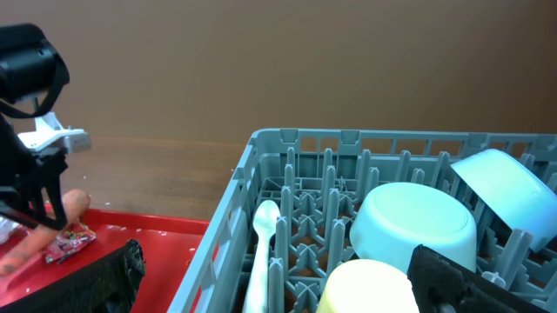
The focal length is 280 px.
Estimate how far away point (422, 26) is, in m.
0.505
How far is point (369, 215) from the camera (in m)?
0.273
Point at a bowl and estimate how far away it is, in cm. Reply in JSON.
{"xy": [509, 188], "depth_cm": 27.3}
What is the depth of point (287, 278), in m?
0.292
